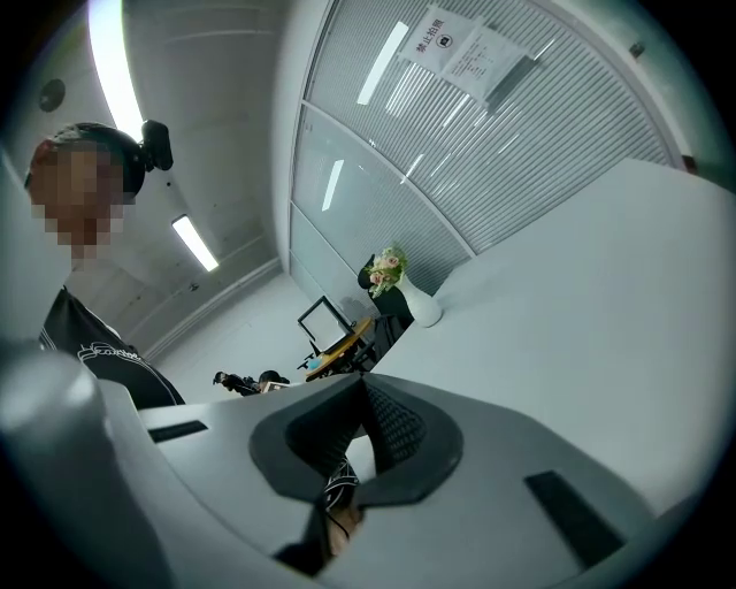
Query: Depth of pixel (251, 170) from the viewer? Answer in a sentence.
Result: The distance between the lens and pixel (251, 170) is 2139 millimeters.
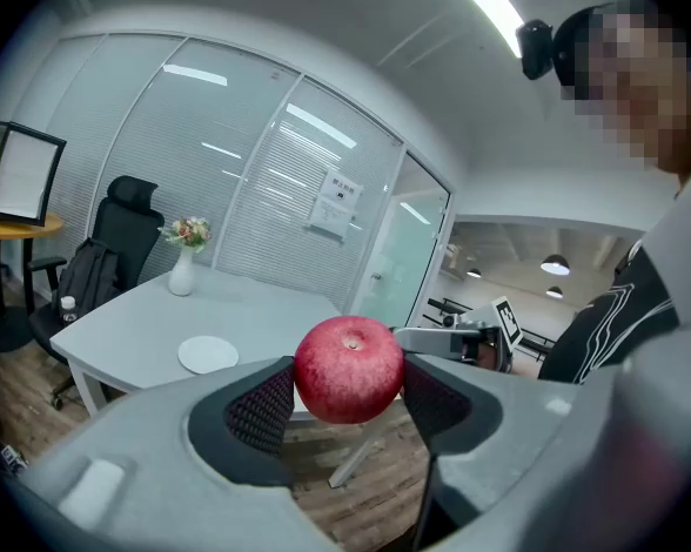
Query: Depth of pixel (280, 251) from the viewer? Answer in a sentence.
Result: The distance between the lens and pixel (280, 251) is 1247 millimeters.
